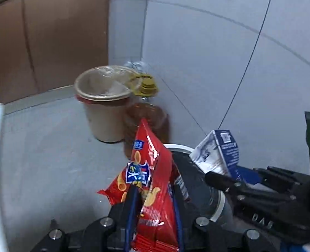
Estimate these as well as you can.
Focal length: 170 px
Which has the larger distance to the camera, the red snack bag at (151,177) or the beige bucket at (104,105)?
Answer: the beige bucket
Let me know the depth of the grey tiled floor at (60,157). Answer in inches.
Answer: 26.6 in
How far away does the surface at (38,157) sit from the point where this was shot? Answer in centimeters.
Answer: 64.9 cm
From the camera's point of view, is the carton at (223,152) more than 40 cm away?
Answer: no
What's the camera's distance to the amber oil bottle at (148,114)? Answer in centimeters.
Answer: 60.6 cm
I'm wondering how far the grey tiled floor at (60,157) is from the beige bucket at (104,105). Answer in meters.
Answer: 0.334 m
